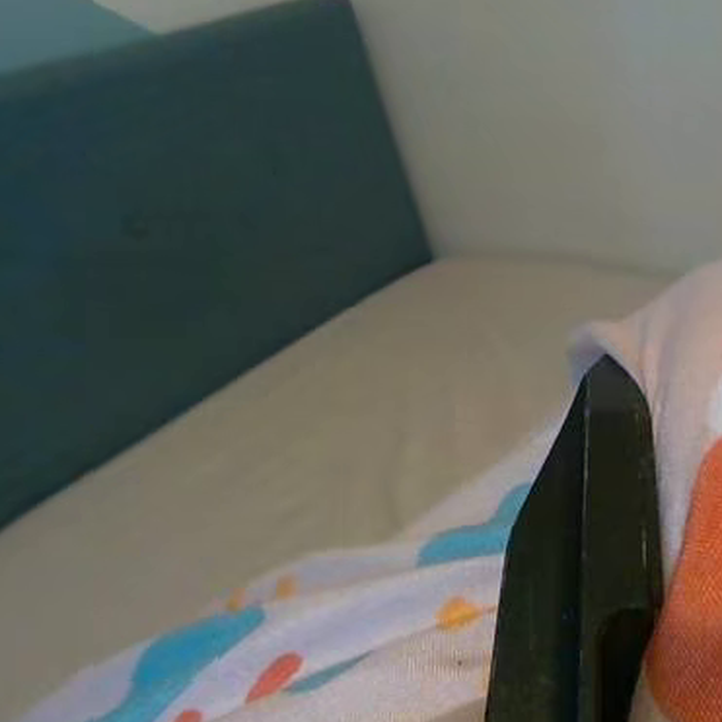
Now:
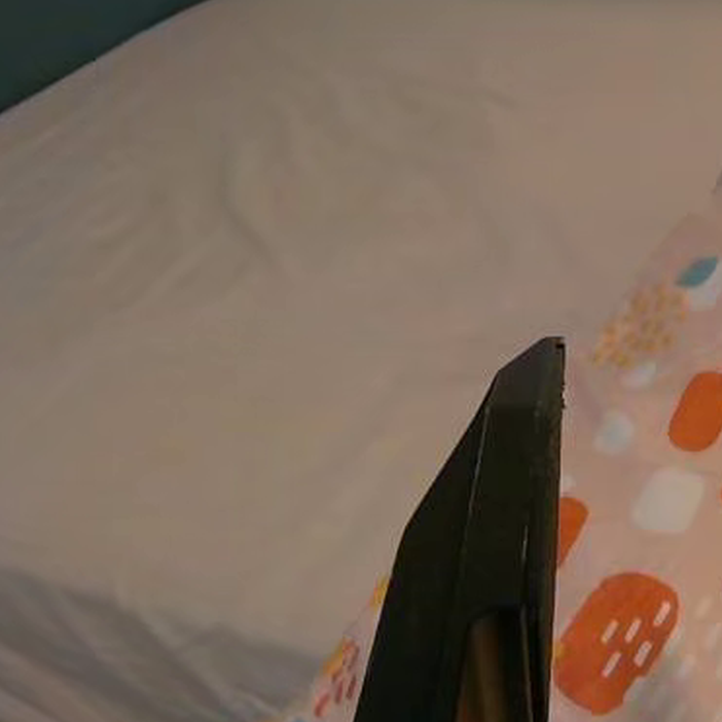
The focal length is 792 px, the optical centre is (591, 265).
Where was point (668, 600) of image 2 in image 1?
out of view
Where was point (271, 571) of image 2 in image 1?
out of view
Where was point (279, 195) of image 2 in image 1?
[437, 482]
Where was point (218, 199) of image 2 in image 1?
[386, 477]
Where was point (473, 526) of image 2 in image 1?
on the gripper
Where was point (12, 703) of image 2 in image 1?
out of view
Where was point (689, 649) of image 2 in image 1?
out of view
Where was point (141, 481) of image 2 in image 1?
out of view
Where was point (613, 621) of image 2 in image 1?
out of view
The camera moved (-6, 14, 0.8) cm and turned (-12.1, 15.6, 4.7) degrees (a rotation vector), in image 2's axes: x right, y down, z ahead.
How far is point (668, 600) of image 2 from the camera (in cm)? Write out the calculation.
Match in image 1: out of view, so can't triangulate
Depth ≈ 25.7 cm
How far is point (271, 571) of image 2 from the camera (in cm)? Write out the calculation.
Match in image 1: out of view, so can't triangulate
Depth ≈ 42.8 cm
